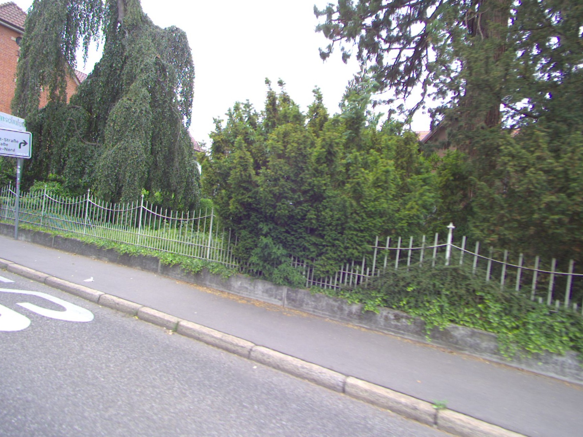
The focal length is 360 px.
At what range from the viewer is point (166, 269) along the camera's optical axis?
25.2ft

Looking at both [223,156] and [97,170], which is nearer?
[223,156]

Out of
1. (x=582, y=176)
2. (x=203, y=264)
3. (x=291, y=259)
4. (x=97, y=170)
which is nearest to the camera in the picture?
(x=582, y=176)

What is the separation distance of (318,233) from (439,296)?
6.75 ft

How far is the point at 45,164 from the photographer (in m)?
17.3

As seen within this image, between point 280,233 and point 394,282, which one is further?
point 280,233

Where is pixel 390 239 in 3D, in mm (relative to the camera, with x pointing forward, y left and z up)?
(5903, -1600, -330)

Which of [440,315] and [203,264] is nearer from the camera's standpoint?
[440,315]

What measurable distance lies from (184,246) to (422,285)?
622 cm

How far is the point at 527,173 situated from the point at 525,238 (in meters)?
0.83

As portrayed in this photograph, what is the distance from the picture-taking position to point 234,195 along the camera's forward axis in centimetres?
682

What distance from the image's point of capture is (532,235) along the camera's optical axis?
473cm

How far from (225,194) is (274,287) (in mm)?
2000

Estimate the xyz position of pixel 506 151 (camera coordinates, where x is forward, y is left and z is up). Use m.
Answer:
(4.72, -2.73, 0.82)

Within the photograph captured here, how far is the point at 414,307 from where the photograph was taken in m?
5.31

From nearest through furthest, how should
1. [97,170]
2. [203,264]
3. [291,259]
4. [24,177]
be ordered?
[291,259] < [203,264] < [97,170] < [24,177]

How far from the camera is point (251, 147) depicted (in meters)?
6.59

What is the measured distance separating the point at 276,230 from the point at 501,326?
3.58 meters

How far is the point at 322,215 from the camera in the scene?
19.3 ft

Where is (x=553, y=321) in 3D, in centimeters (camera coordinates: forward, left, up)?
(457, -324, -124)

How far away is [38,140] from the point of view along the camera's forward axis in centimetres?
1544

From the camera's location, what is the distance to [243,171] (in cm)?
612

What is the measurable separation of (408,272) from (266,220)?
8.21ft
